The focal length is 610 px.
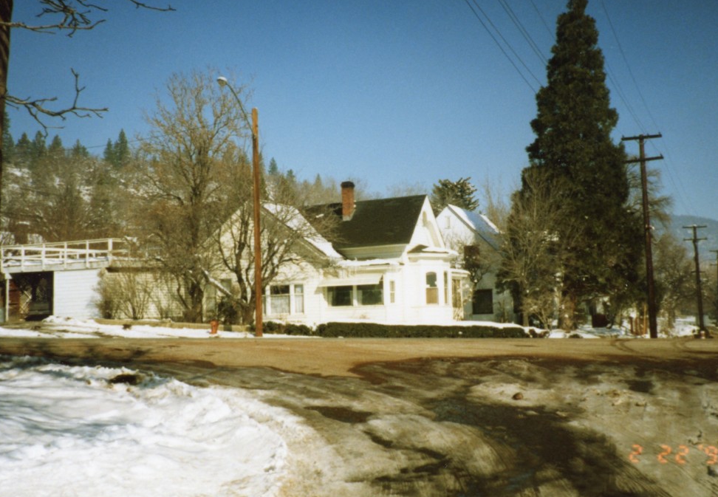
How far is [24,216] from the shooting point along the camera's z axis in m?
55.3

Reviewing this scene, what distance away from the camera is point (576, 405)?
8.68 m

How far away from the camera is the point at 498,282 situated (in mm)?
37396

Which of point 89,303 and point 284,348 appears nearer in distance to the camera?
point 284,348

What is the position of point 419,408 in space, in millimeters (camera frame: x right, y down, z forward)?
(874, 2315, 8837)

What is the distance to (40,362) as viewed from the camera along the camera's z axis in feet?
40.5

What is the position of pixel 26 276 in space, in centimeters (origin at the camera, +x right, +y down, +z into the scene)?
(-2001, 169, 3671)

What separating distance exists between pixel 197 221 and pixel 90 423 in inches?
895

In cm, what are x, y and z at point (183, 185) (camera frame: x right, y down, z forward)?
(-878, -314, 3046)

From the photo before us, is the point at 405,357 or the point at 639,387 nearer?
the point at 639,387

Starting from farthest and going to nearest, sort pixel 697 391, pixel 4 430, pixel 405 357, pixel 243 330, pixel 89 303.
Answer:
pixel 89 303, pixel 243 330, pixel 405 357, pixel 697 391, pixel 4 430

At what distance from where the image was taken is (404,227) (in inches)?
1382

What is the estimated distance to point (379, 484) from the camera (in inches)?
223

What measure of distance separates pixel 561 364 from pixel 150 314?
2575 cm

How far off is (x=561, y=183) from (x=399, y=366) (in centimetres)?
2501

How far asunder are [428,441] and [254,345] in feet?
35.5

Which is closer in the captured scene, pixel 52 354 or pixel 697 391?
pixel 697 391

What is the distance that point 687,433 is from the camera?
6.94 m

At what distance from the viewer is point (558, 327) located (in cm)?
3546

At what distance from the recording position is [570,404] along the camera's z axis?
8785mm

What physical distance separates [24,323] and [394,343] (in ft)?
57.6

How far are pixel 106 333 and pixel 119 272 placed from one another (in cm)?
1064

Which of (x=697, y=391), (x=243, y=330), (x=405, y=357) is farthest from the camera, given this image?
(x=243, y=330)
